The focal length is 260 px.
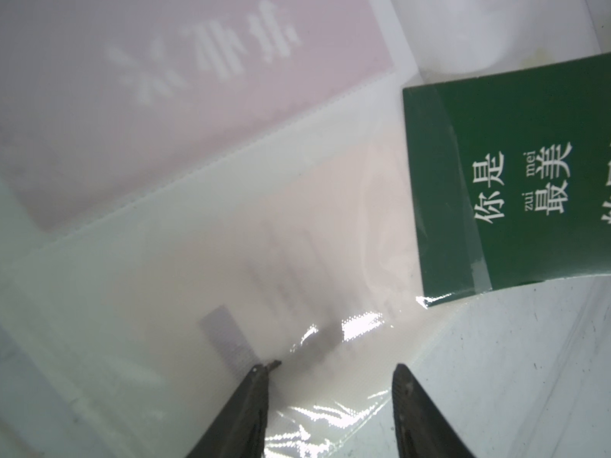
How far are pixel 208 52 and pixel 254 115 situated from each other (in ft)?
0.075

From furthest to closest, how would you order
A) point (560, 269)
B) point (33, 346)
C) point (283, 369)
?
point (560, 269) > point (283, 369) > point (33, 346)

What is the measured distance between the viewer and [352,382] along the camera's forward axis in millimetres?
114

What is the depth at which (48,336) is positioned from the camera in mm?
77

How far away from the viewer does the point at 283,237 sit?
0.101 metres

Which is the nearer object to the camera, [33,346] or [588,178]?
[33,346]

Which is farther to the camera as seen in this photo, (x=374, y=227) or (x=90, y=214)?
(x=374, y=227)

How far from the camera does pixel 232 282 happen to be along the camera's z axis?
95mm

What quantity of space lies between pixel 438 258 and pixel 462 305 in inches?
1.28

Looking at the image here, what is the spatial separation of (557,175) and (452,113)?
56 millimetres

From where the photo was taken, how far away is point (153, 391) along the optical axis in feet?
0.281

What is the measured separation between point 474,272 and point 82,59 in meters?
0.179

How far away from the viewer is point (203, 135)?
0.292 ft

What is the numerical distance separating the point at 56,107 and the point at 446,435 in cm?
13.0

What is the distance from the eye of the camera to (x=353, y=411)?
0.115 meters

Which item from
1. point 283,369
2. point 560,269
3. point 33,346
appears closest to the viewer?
point 33,346

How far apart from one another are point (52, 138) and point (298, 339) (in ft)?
0.320

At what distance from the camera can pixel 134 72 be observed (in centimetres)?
8.1

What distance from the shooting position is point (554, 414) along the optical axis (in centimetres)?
17.0

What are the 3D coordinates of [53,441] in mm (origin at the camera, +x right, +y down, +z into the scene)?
(-71, 56, 78)

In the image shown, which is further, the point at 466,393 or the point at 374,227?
the point at 466,393

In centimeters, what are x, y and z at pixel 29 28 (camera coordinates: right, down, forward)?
(-7.3, -5.0, 7.4)

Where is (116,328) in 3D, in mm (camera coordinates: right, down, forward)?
(-57, 28, 82)
